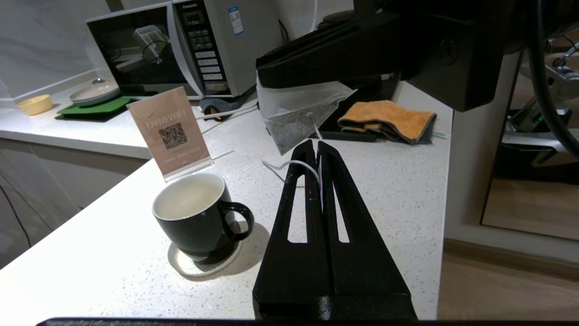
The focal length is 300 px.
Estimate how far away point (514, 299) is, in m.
1.042
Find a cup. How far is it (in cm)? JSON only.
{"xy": [201, 187], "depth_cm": 39.4}
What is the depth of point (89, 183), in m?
1.087
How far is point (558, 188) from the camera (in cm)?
141.1
